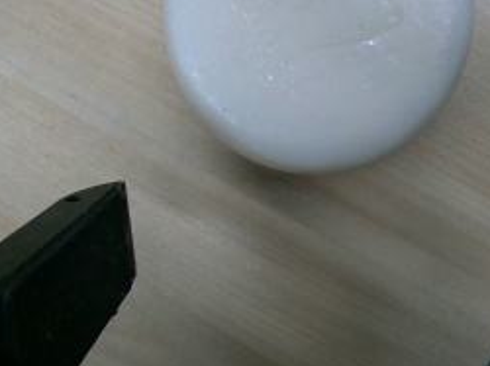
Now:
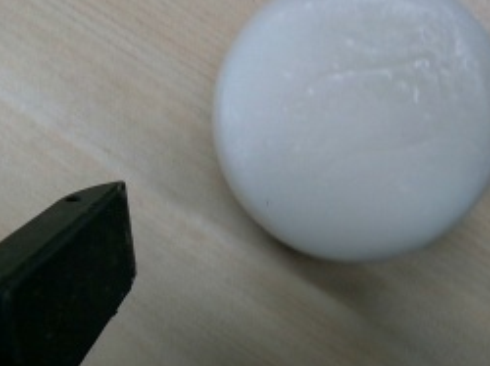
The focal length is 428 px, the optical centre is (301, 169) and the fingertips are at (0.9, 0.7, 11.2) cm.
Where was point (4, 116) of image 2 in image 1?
out of view
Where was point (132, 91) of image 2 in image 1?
[93, 32]
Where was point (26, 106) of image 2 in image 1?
out of view
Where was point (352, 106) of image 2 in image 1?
[304, 0]
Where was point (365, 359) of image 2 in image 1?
[363, 300]
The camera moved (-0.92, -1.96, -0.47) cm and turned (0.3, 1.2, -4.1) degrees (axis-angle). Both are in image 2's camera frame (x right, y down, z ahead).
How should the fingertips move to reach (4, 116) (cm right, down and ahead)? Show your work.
In image 1: out of view, so can't triangulate
Depth by eye ≈ 12.5 cm
Right of the camera = (x - centre x) · depth / focal length = (4 - 301) · 12.5 / 428 = -8.7 cm
Down from the camera = (y - centre y) · depth / focal length = (116 - 169) · 12.5 / 428 = -1.5 cm
Offset = (right, down, depth) - fingertips = (-8.7, -1.5, 12.5) - (0.9, 0.7, 11.2) = (-9.6, -2.2, 1.3) cm
Would closing now pinch that exact spot? no
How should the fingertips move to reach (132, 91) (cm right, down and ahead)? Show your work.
In image 1: (93, 32)
Lens distortion: small
Corrected for the turn = (93, 32) rotated by (-0.3, -1.2, 4.1) degrees = (93, 18)
Shift in y = 18 - 91 = -73 px
Pixels from centre = 18 - 169 = -151 px
Depth = (focal length · move down - pixels from centre · move ahead) / shift = (428 · (-1.96) - (-151) · (-0.47)) / (-73) = (-838.88 - 70.97) / (-73) = -909.85 / (-73) = 12.5 cm
Right of the camera = (x - centre x) · depth / focal length = (132 - 301) · 12.5 / 428 = -4.9 cm
Down from the camera = (y - centre y) · depth / focal length = (91 - 169) · 12.5 / 428 = -2.3 cm
Offset = (right, down, depth) - fingertips = (-4.9, -2.3, 12.5) - (0.9, 0.7, 11.2) = (-5.8, -3.0, 1.3) cm
Would closing now pinch that exact spot? no
